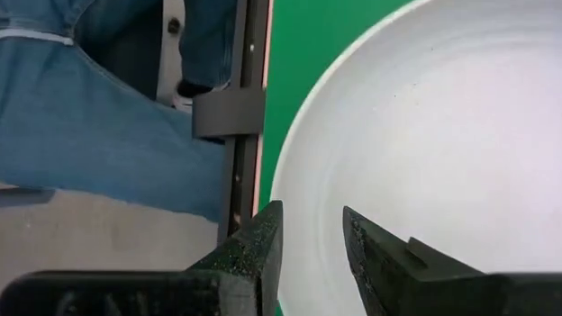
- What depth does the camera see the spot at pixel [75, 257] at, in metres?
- Maybe 0.95 metres.
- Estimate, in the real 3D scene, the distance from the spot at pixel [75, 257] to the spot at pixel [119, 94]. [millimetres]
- Roughly 893 millimetres.
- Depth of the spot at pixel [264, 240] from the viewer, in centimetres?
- It's 7 centimetres away.
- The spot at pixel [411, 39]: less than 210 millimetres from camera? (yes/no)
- yes
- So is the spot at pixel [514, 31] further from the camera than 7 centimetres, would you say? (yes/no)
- yes
